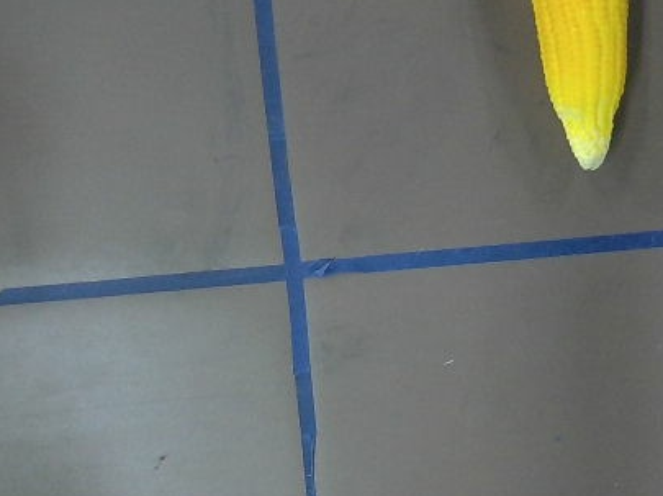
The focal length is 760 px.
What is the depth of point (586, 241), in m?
0.44
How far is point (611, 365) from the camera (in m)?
0.46
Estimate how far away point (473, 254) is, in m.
0.44
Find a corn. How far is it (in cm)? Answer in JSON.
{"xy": [581, 15], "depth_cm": 37.7}
